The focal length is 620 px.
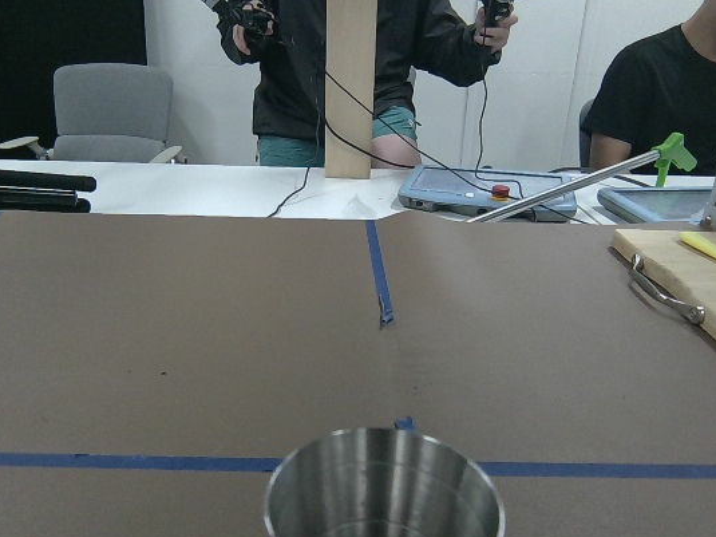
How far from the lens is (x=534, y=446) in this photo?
33.2cm

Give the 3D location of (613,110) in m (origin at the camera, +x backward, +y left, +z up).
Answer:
(-1.508, -0.610, 0.377)

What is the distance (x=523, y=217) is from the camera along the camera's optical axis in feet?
3.39

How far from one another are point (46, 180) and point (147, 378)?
67.7 cm

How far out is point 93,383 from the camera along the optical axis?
0.37 metres

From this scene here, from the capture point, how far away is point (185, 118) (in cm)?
243.6

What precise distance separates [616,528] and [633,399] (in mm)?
114

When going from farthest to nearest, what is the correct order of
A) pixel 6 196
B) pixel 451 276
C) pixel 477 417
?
pixel 6 196 → pixel 451 276 → pixel 477 417

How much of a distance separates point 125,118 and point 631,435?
216.2cm

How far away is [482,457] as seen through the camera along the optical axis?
322 millimetres

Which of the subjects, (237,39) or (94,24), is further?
(94,24)

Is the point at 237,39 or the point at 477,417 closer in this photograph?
the point at 477,417

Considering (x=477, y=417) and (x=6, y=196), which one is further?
(x=6, y=196)

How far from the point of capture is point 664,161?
120.5 centimetres

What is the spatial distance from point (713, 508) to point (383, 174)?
1076mm

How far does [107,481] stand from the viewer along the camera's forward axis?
293 mm

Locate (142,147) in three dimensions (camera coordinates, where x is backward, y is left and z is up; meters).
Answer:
(-2.146, 0.751, 0.420)

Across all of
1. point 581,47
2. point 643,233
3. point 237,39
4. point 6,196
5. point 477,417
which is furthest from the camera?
point 581,47

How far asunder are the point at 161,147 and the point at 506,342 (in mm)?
1955

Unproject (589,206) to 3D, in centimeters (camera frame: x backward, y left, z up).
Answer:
(-113.1, -41.4, 11.0)

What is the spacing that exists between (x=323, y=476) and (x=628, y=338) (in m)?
0.36

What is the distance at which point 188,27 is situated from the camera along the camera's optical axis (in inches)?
90.88

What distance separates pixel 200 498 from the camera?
28.5 cm
